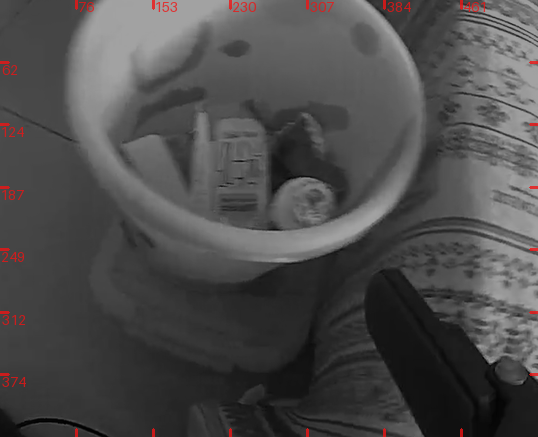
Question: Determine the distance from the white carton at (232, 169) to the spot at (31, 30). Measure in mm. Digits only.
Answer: 462

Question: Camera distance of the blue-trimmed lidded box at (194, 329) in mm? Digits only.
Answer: 351

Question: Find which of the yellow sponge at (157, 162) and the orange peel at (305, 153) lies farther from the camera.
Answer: orange peel

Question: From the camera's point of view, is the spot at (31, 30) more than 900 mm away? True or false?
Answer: false

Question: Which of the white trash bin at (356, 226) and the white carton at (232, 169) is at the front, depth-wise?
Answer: white trash bin

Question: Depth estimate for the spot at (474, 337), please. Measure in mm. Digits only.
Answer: 177

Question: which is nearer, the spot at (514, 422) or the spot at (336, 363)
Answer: spot at (514, 422)

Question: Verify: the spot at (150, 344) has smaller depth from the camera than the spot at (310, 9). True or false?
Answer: false

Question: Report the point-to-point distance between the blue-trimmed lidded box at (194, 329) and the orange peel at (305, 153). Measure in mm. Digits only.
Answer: 154

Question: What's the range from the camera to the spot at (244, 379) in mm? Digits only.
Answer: 470

